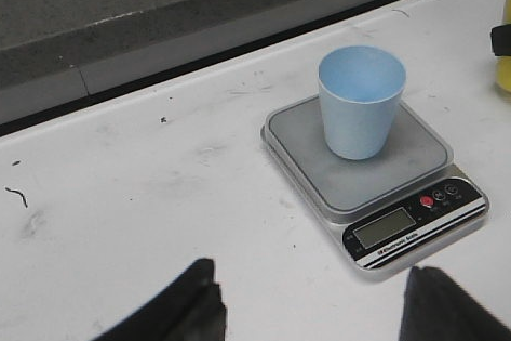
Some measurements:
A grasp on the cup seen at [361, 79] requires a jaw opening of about seven centimetres.
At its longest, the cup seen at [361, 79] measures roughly ten centimetres.
